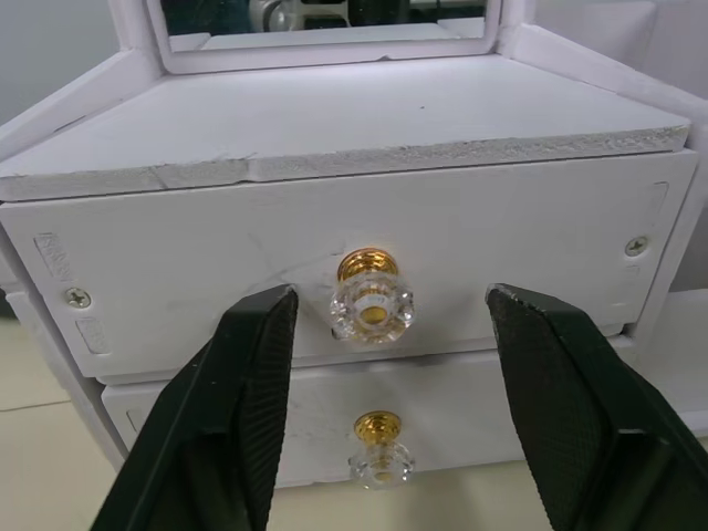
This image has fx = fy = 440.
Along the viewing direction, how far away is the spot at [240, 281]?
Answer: 10.3 cm
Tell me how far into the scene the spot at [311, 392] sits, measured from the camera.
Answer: 12.1 cm
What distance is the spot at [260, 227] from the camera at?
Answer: 9.7 cm
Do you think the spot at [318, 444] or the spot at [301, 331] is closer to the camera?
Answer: the spot at [301, 331]
